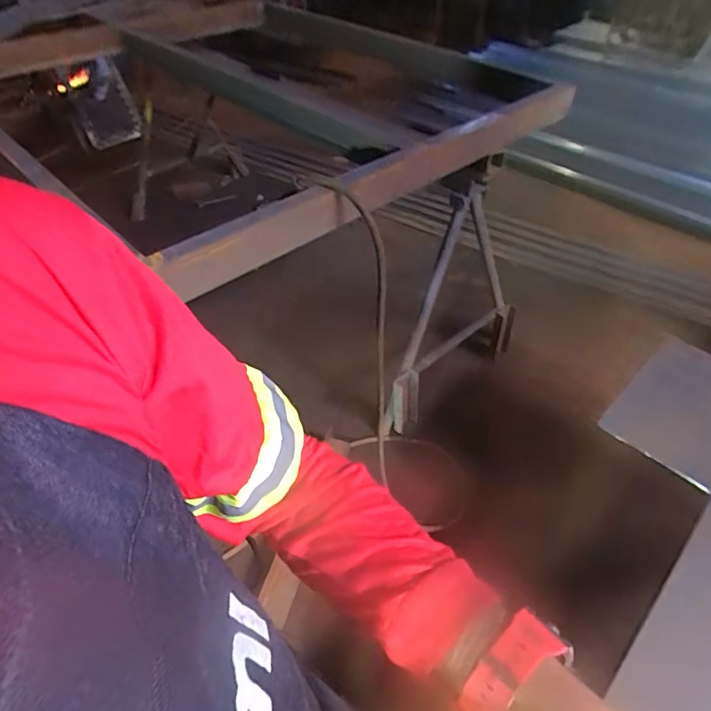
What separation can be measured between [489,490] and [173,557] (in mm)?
1963

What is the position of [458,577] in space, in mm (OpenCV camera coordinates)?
(62, 134, 299)

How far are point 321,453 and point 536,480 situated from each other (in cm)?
175.4

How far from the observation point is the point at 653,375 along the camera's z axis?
1.372m

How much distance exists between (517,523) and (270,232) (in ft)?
5.258

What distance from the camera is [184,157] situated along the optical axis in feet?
8.566

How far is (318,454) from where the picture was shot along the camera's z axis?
1.253ft

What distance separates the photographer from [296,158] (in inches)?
102.17

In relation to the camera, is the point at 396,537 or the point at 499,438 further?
the point at 499,438

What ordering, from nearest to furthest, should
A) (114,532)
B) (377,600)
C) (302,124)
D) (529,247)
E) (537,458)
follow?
(114,532)
(377,600)
(302,124)
(537,458)
(529,247)

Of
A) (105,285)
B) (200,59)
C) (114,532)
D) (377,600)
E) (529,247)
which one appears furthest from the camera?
(529,247)

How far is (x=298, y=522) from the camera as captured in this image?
13.95 inches

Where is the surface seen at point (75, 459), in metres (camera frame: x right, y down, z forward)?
(-0.105, 0.039, 0.187)

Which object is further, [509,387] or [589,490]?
[509,387]

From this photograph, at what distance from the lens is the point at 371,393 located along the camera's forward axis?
2.208 meters

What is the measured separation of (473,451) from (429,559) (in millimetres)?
1873

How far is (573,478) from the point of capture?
1823 mm

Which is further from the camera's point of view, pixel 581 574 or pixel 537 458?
pixel 537 458

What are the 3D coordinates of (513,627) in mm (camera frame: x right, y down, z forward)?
(86, 147, 269)

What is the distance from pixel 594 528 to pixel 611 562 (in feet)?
0.385

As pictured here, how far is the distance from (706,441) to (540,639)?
1315mm

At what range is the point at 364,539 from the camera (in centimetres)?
32.8

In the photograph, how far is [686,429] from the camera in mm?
1325
